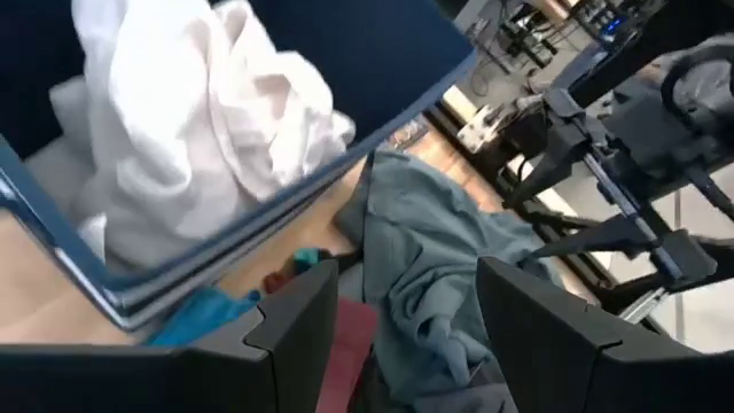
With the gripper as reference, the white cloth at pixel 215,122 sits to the left.
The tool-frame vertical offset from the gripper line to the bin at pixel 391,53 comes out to 79 millimeters up.
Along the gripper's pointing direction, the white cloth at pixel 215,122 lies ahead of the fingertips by 199 millimeters.
